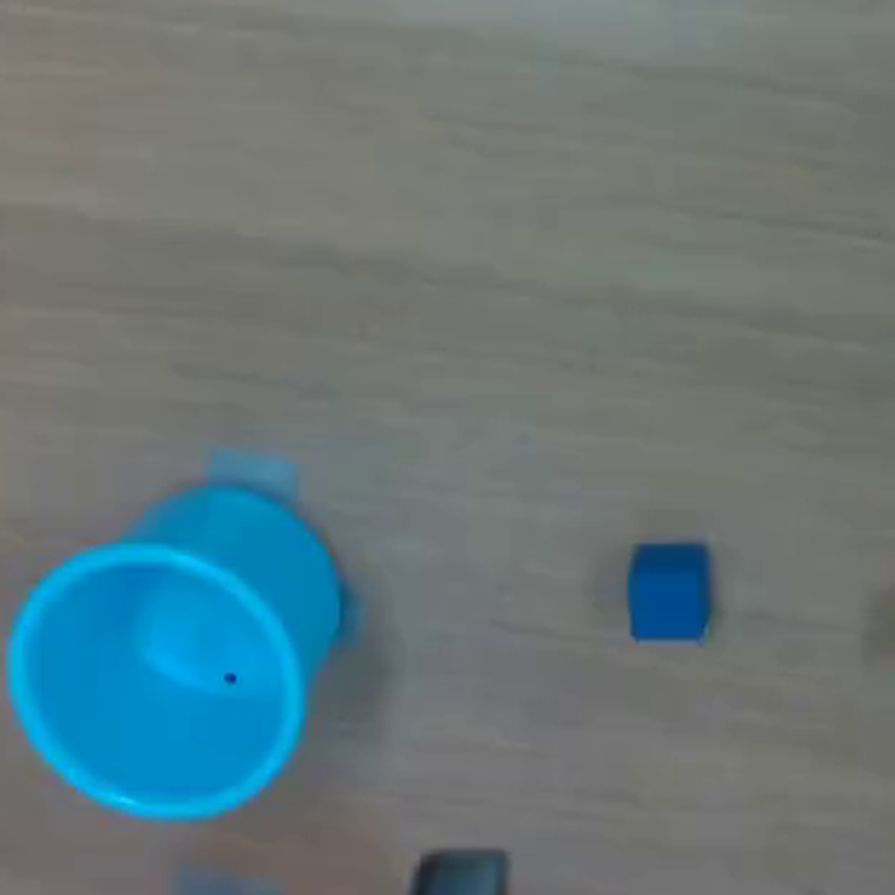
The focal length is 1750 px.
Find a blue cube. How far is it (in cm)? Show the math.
Pixel: (671, 594)
Edges: (669, 545), (669, 640)
Apparent size = 640 - 545 = 95 px
True size ≈ 3.3 cm
Depth = focal length × true size / apparent size = 1750 × 3.3 / 95 = 60.8 cm
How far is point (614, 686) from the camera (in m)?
0.643
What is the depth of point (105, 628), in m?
0.625
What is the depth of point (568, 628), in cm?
63.8
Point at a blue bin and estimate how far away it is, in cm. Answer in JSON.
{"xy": [168, 651], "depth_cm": 65.2}
